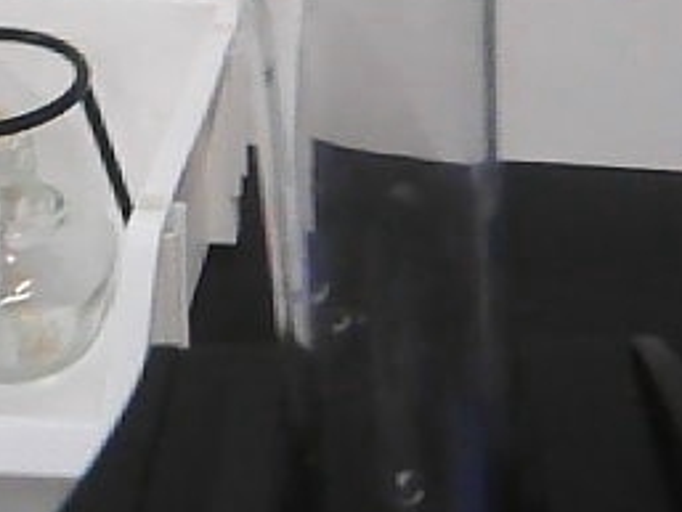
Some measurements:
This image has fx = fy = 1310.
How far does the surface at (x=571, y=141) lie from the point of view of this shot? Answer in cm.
Roughly 66.8 cm.

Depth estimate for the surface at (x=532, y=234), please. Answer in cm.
Roughly 62.2 cm.

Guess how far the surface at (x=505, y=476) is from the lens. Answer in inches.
Roughly 4.0 in.

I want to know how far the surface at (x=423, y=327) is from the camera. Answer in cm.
Roughly 10.2 cm.

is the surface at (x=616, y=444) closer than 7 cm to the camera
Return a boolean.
False

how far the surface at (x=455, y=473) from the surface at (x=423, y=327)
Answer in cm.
Roughly 1.1 cm.

